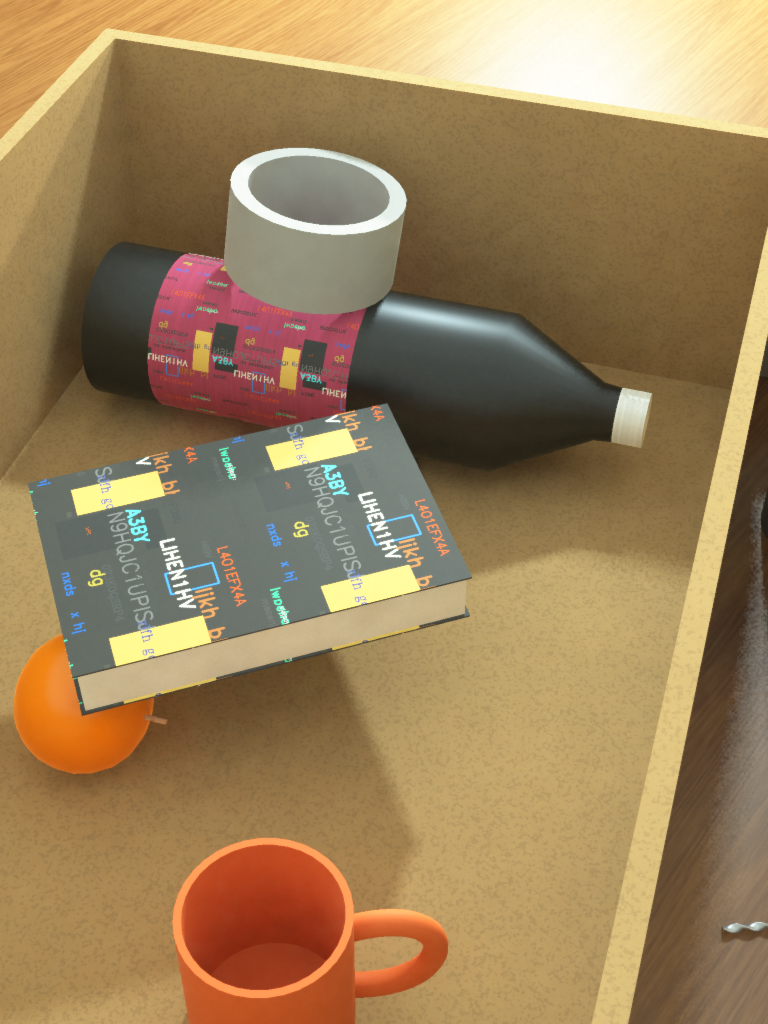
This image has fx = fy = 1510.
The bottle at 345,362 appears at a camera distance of 803 millimeters.
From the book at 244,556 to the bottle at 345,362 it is 172 millimeters.
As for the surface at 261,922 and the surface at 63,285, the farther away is the surface at 63,285.
